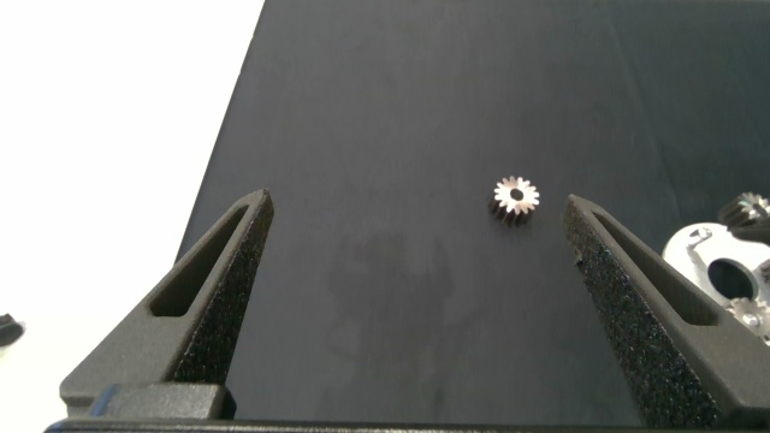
The gear at 514,202 has a depth from the camera of 43.2 cm.
In reality, the gear at 514,202 is 5.3 cm wide.
